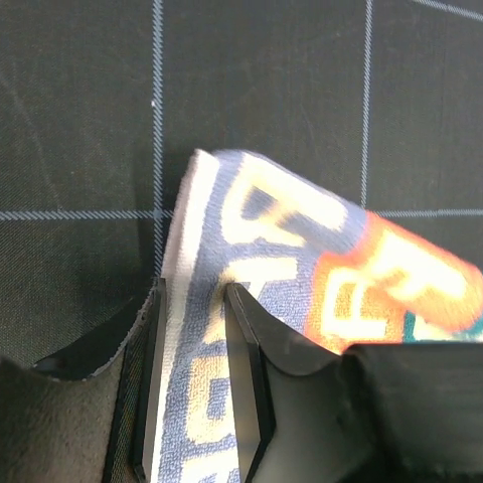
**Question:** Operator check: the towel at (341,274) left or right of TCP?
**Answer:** That's right.

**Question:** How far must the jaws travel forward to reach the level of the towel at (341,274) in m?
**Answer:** 0.023 m more.

